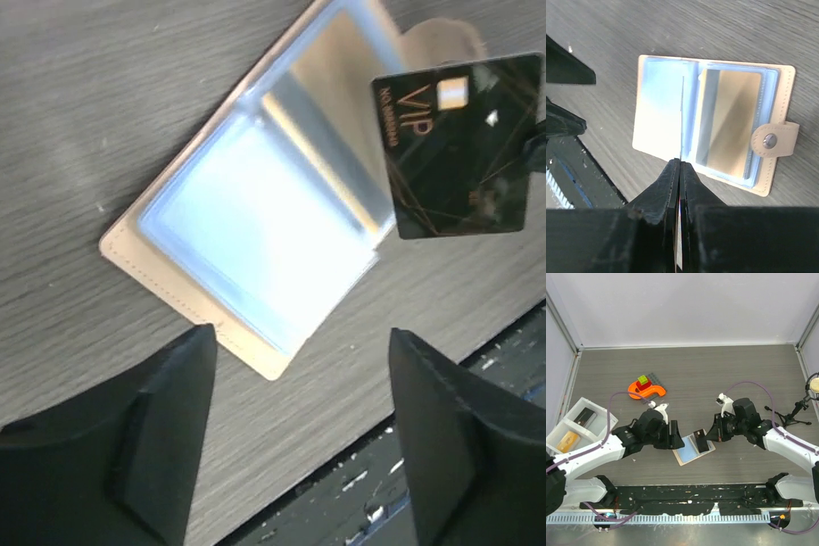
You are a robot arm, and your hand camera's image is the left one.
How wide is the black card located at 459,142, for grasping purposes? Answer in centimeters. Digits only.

4.9

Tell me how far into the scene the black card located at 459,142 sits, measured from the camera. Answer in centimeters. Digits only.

17.8

